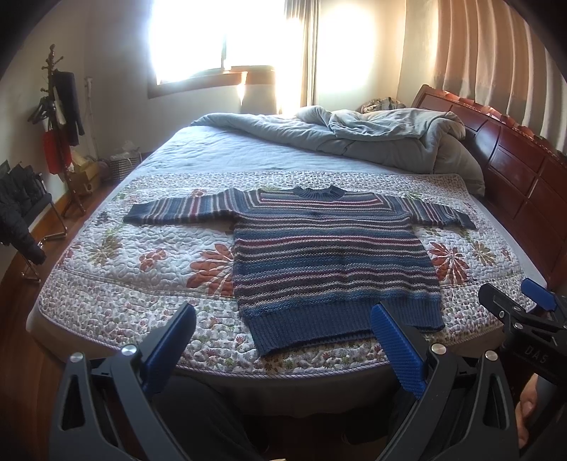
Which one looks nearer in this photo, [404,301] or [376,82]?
[404,301]

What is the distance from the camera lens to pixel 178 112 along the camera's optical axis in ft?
5.486

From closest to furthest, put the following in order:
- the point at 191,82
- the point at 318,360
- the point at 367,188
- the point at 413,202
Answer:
the point at 318,360, the point at 413,202, the point at 367,188, the point at 191,82

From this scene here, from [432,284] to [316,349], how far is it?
0.307 m

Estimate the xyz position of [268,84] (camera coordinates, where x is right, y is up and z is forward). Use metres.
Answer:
(-0.134, 1.408, 1.583)

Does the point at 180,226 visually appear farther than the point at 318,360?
Yes

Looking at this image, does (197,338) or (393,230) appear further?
(393,230)

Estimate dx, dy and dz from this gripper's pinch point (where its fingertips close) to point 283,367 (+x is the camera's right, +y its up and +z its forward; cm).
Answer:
(0.1, -16.5, 17.3)

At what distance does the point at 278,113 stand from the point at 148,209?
61.73 inches

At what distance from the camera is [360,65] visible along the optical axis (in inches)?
57.33

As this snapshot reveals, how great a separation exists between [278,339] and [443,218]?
0.678 m

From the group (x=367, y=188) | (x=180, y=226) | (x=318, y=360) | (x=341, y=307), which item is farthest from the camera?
(x=367, y=188)

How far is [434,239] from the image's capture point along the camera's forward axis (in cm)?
52.8

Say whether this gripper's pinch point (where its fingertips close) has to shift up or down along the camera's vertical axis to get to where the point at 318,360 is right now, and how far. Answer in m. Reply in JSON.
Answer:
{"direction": "down", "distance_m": 0.158}

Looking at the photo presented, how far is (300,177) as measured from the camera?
2.646 ft

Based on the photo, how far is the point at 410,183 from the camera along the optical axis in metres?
0.791

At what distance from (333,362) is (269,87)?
2.047 metres

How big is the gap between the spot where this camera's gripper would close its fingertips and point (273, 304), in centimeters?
26.2

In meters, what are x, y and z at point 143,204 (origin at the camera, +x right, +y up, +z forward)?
(-0.463, 0.124, 0.606)

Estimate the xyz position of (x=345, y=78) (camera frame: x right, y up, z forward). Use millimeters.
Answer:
(577, 1510, 1541)

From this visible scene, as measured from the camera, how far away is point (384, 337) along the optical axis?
3.62 inches

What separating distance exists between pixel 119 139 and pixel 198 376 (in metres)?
2.536

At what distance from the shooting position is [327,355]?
1.046ft

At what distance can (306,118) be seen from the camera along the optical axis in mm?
1238

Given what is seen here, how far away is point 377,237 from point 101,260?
70.8 centimetres

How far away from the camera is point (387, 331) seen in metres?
0.090

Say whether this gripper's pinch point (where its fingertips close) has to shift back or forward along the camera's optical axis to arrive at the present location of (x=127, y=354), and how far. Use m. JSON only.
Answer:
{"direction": "back", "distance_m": 0.075}
